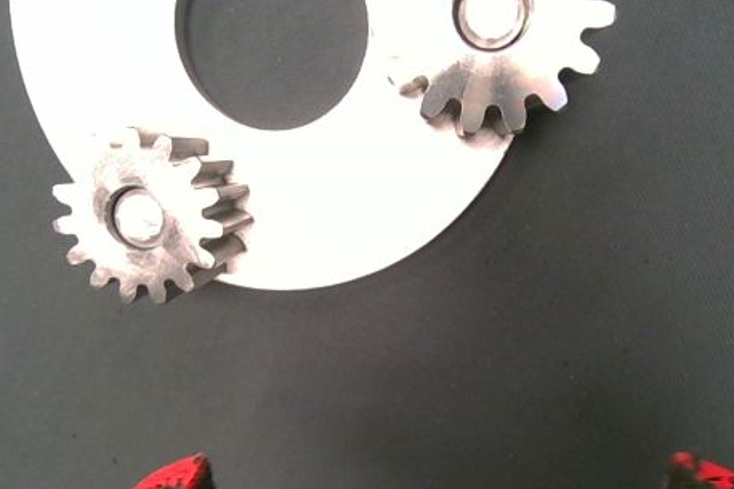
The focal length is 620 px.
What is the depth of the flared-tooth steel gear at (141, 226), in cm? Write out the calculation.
True span ≈ 4.3 cm
Edges: (91, 281), (206, 156)
Apparent span = √((206 - 91)² + (281 - 156)²) = 170 px
Distance = focal length × true span / apparent span = 620 × 4.3 / 170 = 15.7 cm
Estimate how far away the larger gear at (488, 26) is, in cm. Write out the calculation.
True span ≈ 3.9 cm
Edges: (424, 5), (598, 62)
Apparent span = √((598 - 424)² + (62 - 5)²) = 183 px
Distance = focal length × true span / apparent span = 620 × 3.9 / 183 = 13.2 cm
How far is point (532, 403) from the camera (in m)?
0.193
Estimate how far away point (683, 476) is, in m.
0.093
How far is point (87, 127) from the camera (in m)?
0.168
